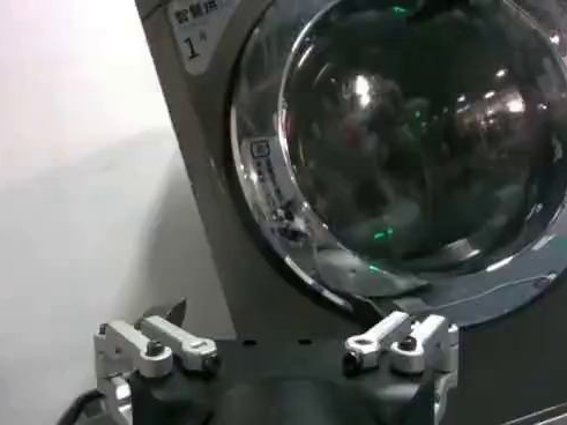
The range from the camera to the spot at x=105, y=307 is 1.33 m.
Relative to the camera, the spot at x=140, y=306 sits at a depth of 1.34 m.
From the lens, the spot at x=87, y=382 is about 1.26 m away.
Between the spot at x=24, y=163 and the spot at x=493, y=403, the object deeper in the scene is the spot at x=24, y=163.
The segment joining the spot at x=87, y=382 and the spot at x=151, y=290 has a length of 0.38 m.
